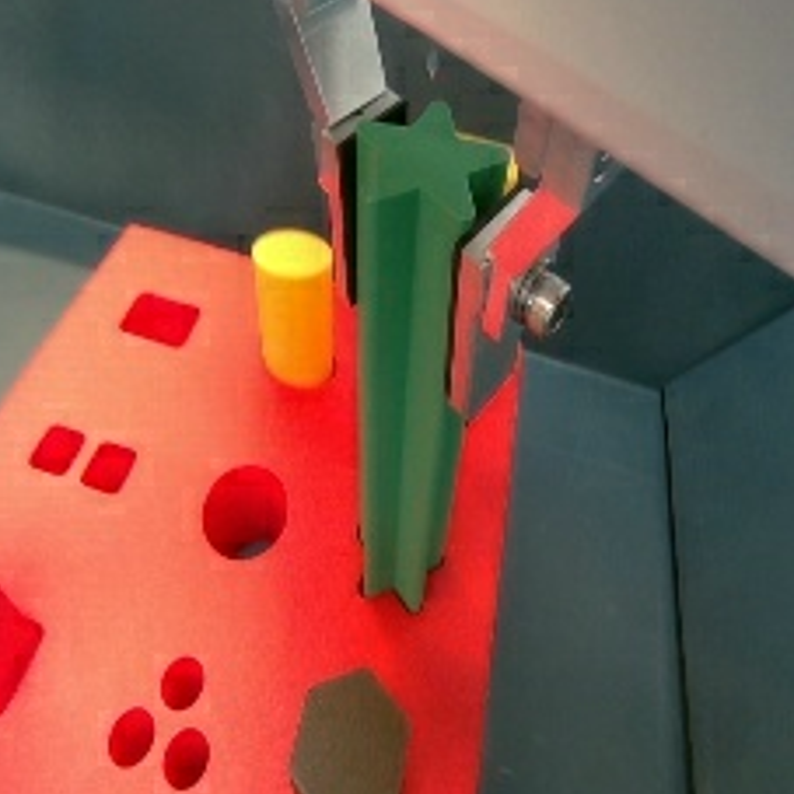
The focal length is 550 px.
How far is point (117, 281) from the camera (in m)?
0.291
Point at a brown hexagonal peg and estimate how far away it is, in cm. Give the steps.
Position in the image: (348, 764)
Edges: (292, 773), (403, 773)
Span in pixels = 403 − 292 = 111 px
Real span ≈ 2.9 cm
Depth = focal length × real span / span in pixels = 550 × 2.9 / 111 = 14.4 cm
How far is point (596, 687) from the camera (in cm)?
26.2
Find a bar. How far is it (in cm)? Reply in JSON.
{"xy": [407, 372], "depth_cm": 15.0}
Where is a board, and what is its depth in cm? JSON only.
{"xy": [327, 617], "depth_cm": 21.4}
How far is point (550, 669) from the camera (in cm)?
26.4
